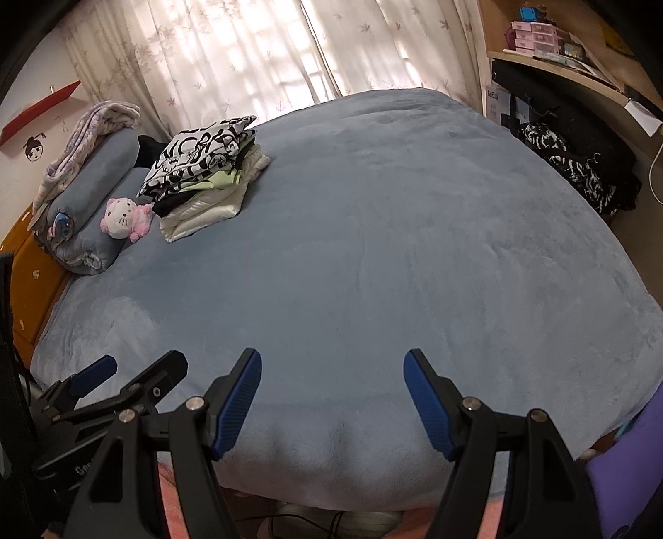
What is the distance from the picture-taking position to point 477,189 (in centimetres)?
41.0

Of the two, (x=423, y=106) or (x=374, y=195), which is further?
(x=423, y=106)

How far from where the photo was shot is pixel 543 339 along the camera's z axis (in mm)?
218

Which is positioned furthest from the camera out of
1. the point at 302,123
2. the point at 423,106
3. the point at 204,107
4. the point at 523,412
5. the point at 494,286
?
the point at 204,107

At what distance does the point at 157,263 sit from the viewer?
1.845 feet

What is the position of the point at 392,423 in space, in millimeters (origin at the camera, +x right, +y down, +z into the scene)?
(59, 135, 220)

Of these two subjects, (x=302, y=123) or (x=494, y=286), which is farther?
(x=302, y=123)

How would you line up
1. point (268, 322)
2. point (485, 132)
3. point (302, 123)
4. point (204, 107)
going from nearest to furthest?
point (268, 322) → point (485, 132) → point (302, 123) → point (204, 107)

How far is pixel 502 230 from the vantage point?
0.33 meters

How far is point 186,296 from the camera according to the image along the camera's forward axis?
1.416 feet

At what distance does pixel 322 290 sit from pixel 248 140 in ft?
1.71

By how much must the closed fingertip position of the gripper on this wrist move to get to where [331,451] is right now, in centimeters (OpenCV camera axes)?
(-0.2, 12.7, 8.7)

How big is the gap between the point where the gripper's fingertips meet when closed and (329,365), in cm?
15.8

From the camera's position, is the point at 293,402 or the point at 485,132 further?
the point at 485,132

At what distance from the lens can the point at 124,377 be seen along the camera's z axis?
346mm

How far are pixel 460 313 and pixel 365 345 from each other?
12.0 cm

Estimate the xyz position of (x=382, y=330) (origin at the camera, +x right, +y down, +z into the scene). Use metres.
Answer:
(0.058, 0.051, 0.289)

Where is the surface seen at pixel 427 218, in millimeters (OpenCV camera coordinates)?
(157, -113, 393)

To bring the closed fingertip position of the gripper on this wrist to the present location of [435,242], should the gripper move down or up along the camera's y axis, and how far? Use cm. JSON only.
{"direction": "up", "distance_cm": 10.2}

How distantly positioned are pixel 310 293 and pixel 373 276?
3.48 inches

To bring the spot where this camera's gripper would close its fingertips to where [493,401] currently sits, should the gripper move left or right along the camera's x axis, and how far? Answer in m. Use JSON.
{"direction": "right", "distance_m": 0.162}

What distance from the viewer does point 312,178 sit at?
57.4 centimetres

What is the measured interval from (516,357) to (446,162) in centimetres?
46.1

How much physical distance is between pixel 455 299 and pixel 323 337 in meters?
0.17

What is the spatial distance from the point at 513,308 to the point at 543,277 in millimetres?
79

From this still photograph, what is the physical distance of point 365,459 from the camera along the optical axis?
0.20m

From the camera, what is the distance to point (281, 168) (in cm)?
66.6
